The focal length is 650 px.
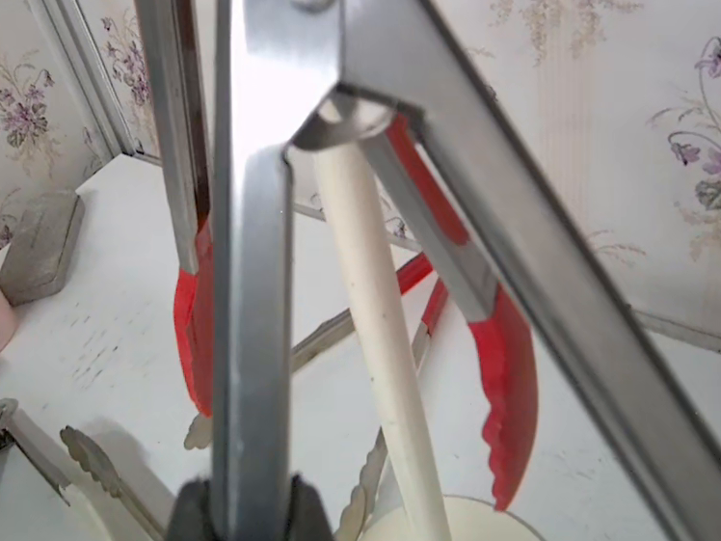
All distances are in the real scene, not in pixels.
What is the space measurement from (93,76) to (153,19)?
791 millimetres

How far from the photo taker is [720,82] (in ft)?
1.500

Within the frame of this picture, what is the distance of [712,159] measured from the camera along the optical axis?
1.615ft

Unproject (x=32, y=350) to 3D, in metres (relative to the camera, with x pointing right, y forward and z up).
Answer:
(-0.337, 0.639, -0.077)

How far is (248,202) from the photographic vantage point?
0.078 metres

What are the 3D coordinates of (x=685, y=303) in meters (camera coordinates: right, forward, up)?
(0.244, 0.564, -0.017)

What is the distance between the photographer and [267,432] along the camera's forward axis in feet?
0.268

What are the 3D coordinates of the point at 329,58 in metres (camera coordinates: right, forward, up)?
(-0.004, 0.080, 0.025)

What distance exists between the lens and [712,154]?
490 mm

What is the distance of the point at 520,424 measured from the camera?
0.198 meters

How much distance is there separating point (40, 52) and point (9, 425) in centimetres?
48.4

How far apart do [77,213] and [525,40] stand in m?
0.565

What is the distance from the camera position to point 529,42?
1.647ft

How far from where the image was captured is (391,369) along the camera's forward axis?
268 millimetres

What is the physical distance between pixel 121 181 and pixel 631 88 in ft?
2.035

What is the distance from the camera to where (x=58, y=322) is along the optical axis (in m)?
0.661
